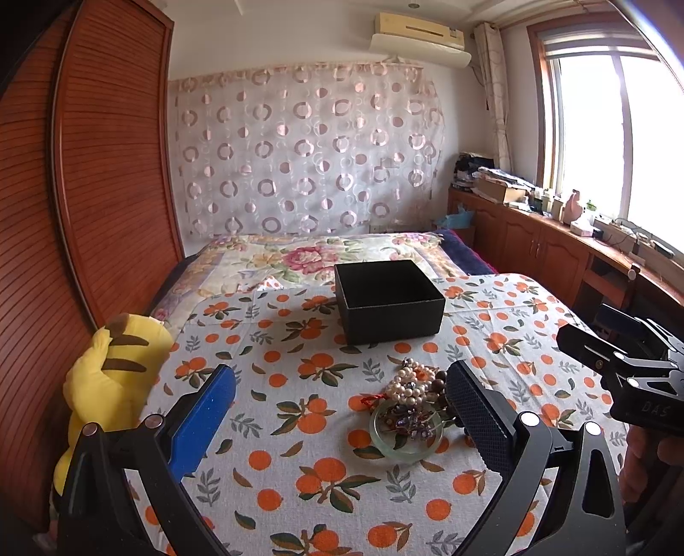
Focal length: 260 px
Is the point at (203, 337) nearer the camera than the point at (215, 217) is?
(A) Yes
(B) No
Answer: (A)
How far is the point at (516, 260) from where the picture was taken?
(A) 1.45 metres
(B) 2.25 metres
Answer: (A)
How far does the point at (203, 337) sit from the point at (227, 175)?
(A) 4.10 metres
(B) 8.58 metres
(C) 17.95 metres
(D) 1.96 metres
Answer: (D)
How do the point at (526, 269) and the point at (414, 137) compare, which is closer to the camera?
(A) the point at (526, 269)
(B) the point at (414, 137)
Answer: (A)
